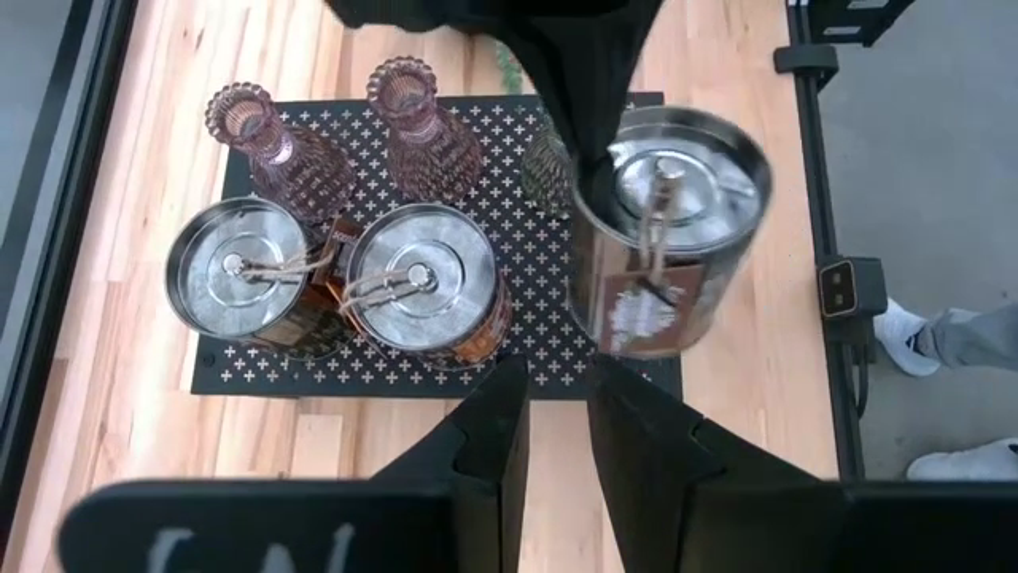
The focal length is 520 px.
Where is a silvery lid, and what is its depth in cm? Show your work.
Position in the image: (242, 233)
Opposite edges: (237, 199), (237, 336)
Apparent size = 336 - 199 = 137 px
Actual size ~ 7.4 cm
Depth = focal length * actual size / apparent size = 520 * 7.4 / 137 = 28.1 cm
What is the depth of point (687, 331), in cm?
21.6
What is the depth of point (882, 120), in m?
1.340
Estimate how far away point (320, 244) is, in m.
0.265
